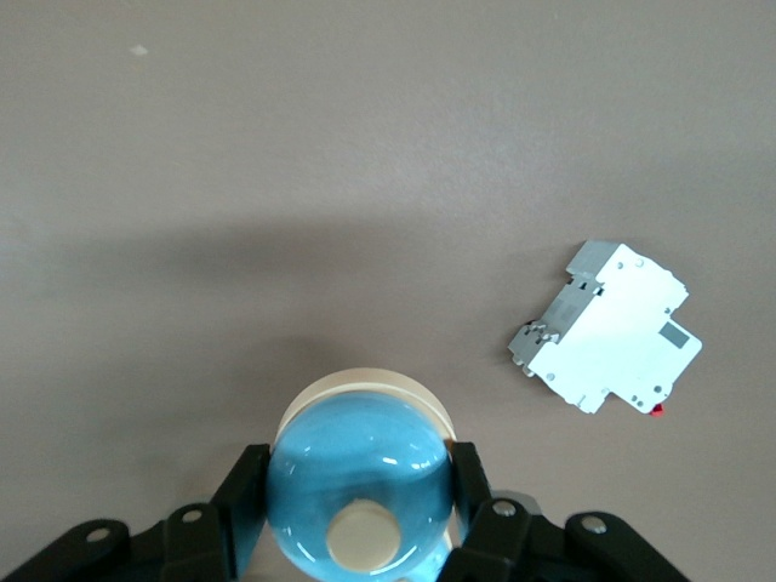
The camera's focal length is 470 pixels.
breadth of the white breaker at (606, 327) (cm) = 6.8
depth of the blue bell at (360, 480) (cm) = 12.6
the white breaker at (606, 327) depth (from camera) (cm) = 22.1
